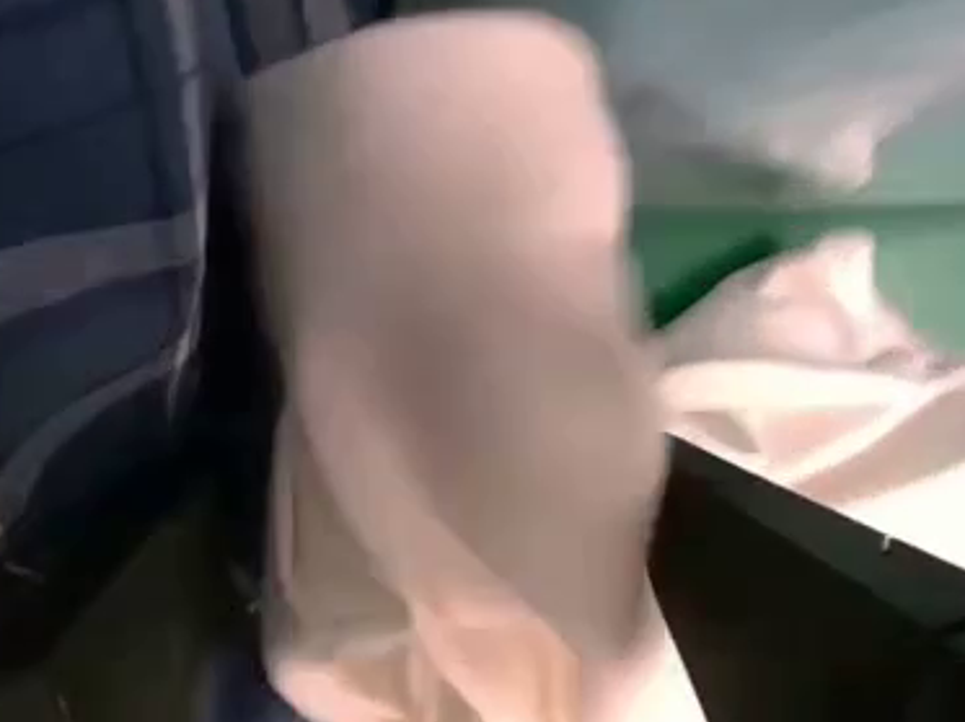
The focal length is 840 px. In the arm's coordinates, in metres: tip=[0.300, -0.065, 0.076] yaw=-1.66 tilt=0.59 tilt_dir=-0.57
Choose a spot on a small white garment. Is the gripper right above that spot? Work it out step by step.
Small white garment: pixel (464, 622)
Spot straight below the gripper: (452, 479)
Offset right in the picture ≈ -0.005 m
Offset up in the picture ≈ -0.015 m
Picture right, in the arm's axes = (cos(yaw), sin(yaw)) = (cos(-1.66), sin(-1.66)) = (-0.089, -0.996)
Picture up, in the arm's axes = (-sin(yaw), cos(yaw)) = (0.996, -0.089)
Move = offset right × picture right + offset up × picture up = -0.005 × (-0.089, -0.996) + (-0.015) × (0.996, -0.089) = (-0.014, 0.006) m
Goal = tip + move = (0.300, -0.065) + (-0.014, 0.006) = (0.286, -0.059) m
Distance to move = √((-0.014)² + 0.006²) = 0.015 m
Lined up (within 0.02 m)? 0.015 < 0.02, so yes
